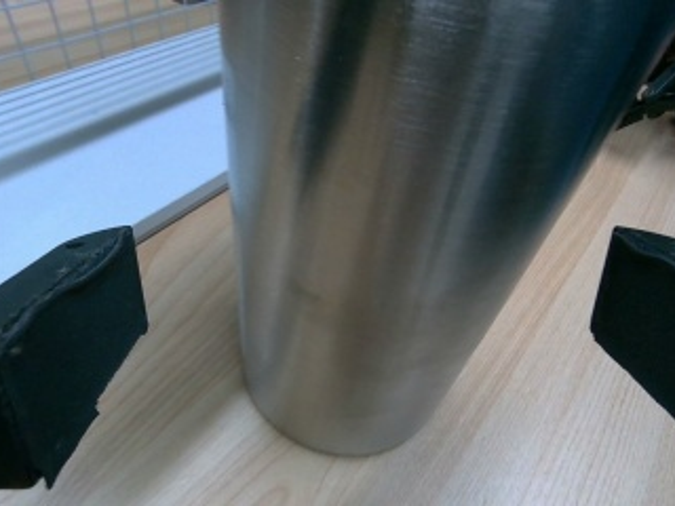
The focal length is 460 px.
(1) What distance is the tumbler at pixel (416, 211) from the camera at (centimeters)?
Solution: around 9.1 cm
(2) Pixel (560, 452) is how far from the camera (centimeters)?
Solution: around 18.3 cm
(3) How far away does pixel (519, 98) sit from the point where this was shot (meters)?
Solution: around 0.076 m
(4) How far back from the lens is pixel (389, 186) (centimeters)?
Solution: around 8.8 cm
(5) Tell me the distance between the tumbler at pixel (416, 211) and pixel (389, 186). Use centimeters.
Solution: around 0.8 cm
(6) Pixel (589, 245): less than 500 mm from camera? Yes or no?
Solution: yes
